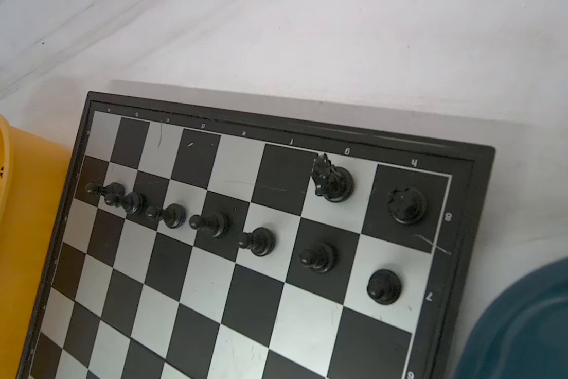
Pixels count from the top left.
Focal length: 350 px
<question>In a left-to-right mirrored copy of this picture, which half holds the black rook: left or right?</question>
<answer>left</answer>
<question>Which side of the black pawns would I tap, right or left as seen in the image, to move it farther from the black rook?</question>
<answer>right</answer>
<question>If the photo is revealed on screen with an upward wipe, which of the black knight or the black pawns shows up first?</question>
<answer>the black pawns</answer>
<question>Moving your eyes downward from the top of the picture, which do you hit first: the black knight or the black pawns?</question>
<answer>the black knight</answer>
